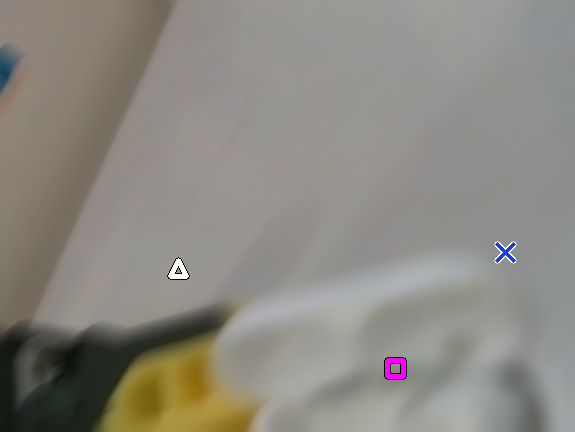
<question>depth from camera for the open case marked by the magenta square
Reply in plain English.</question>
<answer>Maybe 4.6 inches.</answer>
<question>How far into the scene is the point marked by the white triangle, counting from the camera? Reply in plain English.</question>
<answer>Roughly 24.1 inches.</answer>
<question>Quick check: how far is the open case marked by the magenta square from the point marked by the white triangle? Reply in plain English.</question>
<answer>It comes to 20.2 inches.</answer>
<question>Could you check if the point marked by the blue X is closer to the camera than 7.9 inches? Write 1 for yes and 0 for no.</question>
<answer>0</answer>
